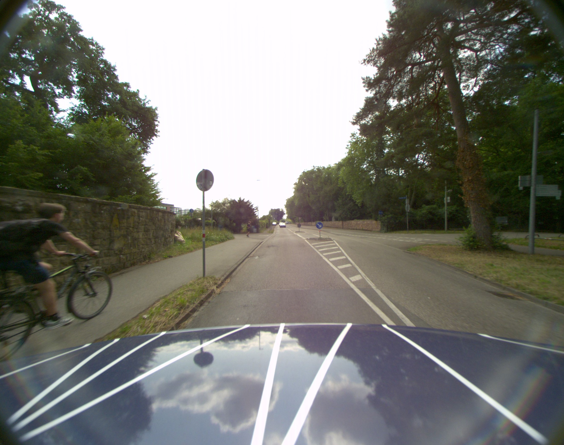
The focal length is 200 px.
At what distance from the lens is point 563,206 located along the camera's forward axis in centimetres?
2285

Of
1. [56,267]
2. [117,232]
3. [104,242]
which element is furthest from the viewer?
[117,232]

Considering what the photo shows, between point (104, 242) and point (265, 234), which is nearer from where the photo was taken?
point (104, 242)

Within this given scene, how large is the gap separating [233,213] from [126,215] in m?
20.3

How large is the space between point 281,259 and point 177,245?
6.31 m

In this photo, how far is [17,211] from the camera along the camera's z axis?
3476mm

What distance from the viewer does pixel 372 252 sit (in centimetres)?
1124

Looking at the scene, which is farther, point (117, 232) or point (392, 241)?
point (392, 241)

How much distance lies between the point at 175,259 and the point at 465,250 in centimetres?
1413

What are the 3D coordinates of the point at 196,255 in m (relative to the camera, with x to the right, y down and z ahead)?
(-4.15, 1.47, 9.46)

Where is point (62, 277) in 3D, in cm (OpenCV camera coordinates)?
(-303, 72, 271)

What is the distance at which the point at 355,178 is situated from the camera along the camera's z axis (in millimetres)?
37195

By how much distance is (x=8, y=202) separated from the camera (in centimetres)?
332

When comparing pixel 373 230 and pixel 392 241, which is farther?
pixel 373 230

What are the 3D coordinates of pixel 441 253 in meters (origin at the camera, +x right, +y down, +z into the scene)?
(8.56, 1.53, 10.73)

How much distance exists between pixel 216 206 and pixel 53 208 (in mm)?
23233

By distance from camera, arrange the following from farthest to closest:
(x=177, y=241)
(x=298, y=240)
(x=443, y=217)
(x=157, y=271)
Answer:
(x=443, y=217), (x=298, y=240), (x=177, y=241), (x=157, y=271)

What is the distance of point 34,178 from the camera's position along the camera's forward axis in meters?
8.52

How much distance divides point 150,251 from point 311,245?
364 inches

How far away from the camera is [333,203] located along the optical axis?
4475 cm

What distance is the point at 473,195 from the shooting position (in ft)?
33.3

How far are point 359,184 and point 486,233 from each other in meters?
28.3

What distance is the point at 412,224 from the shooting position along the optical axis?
24.5 metres
